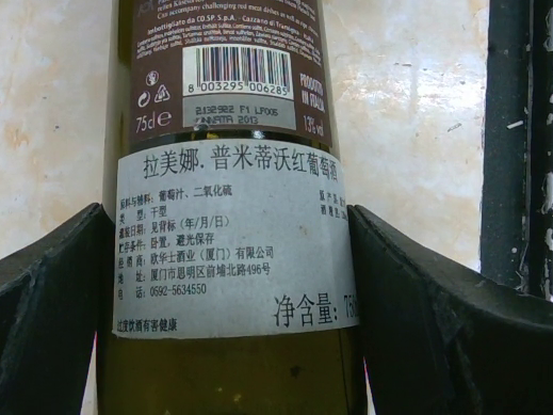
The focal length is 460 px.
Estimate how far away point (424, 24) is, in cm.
19.3
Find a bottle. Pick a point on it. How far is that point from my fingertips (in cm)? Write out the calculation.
Where the fingertips would meet: pixel (229, 219), depth ≈ 14.9 cm
Bottle: pixel (229, 318), depth ≈ 9.9 cm
Forward = object depth - fingertip depth = 9.9 - 14.9 = -5.0 cm
Right of the fingertips ≈ 0.0 cm
Down from the fingertips ≈ 1.5 cm
Distance = √(forward² + right² + down²) = √((-5.0)² + 0.0² + 1.5²) = 5.2 cm
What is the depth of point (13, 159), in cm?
22.0
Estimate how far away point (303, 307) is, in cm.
10.3
